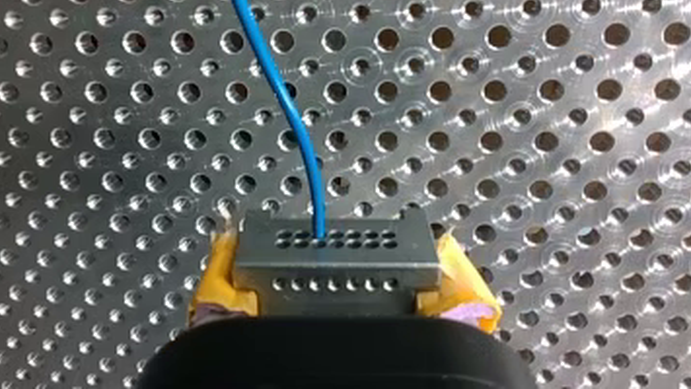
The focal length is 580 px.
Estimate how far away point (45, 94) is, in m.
0.249
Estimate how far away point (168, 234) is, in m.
0.265
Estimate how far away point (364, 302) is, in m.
0.128
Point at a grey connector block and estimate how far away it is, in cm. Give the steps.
Location: (355, 273)
Opposite edges: (236, 261), (438, 261)
Size in pixels = 438 − 236 = 202 px
Actual size ≈ 4.3 cm
Depth = focal length × actual size ÷ size in pixels = 580 × 4.3 ÷ 202 = 12.3 cm
